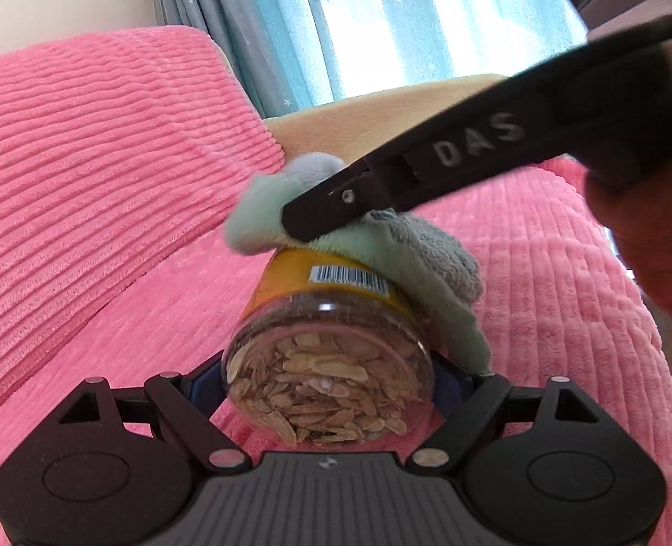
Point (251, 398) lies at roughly 10.8 cm from the camera.
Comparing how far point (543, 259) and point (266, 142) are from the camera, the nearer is point (543, 259).
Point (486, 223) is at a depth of 32.6 cm.
